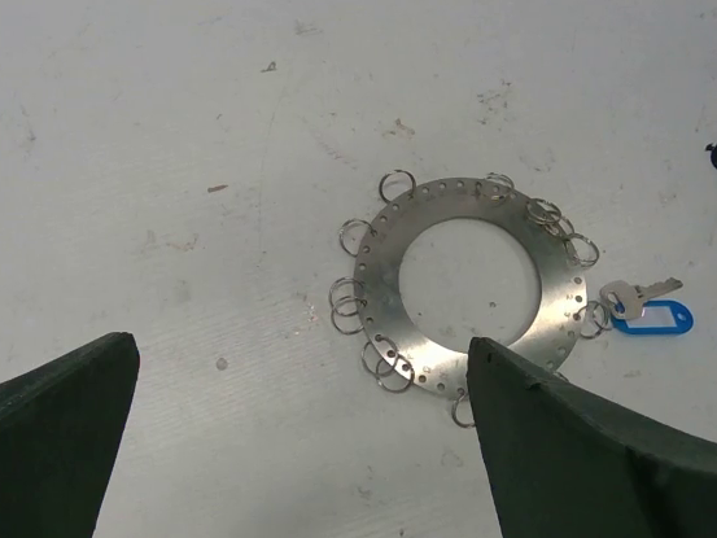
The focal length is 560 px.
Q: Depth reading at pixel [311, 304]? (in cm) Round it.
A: Pixel [311, 304] is at a depth of 34 centimetres.
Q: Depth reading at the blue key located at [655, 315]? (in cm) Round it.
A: The blue key located at [655, 315] is at a depth of 35 centimetres.
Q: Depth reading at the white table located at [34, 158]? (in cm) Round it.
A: The white table located at [34, 158] is at a depth of 34 centimetres.
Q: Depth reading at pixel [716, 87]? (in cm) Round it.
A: Pixel [716, 87] is at a depth of 40 centimetres.
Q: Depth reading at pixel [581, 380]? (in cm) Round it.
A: Pixel [581, 380] is at a depth of 34 centimetres.
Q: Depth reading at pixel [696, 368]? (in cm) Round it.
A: Pixel [696, 368] is at a depth of 35 centimetres.
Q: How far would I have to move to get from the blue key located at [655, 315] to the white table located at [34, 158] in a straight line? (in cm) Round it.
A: The estimated distance from the white table located at [34, 158] to the blue key located at [655, 315] is 40 centimetres.
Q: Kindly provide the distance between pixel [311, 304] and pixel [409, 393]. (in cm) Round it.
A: The segment joining pixel [311, 304] and pixel [409, 393] has a length of 8 centimetres.
